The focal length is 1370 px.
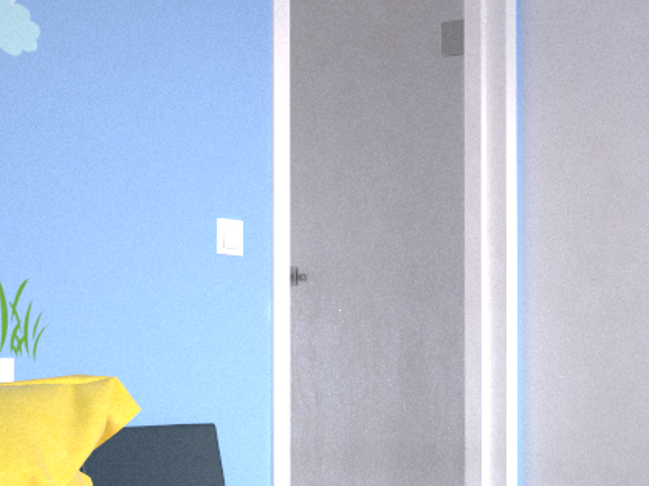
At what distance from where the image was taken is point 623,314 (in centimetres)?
381

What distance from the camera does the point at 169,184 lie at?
3.03m

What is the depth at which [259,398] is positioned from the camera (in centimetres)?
319

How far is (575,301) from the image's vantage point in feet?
12.9

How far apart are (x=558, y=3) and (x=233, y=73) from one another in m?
1.26

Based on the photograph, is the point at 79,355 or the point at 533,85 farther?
the point at 533,85

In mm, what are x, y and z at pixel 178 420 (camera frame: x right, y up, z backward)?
(-312, -384, -3000)

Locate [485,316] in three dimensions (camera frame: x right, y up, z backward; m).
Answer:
(0.47, -0.22, -4.01)

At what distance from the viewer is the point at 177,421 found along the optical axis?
3.00 m

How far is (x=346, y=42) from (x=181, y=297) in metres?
1.59

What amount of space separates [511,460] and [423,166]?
0.93 meters

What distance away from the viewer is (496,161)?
4.03 m

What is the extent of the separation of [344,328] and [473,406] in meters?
0.53

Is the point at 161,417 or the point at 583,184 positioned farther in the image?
the point at 583,184

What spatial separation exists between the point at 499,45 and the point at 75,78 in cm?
158

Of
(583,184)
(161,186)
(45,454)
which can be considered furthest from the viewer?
(583,184)

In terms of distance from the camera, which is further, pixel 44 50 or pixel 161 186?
pixel 161 186

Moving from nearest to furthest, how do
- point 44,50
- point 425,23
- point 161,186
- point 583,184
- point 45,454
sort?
point 45,454, point 44,50, point 161,186, point 583,184, point 425,23

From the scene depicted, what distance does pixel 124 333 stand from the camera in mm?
2906

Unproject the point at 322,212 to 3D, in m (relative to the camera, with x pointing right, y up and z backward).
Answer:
(0.00, 0.09, -4.39)

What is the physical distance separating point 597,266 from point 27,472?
238 centimetres

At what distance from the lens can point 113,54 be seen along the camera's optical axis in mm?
2939

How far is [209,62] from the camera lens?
3.15m
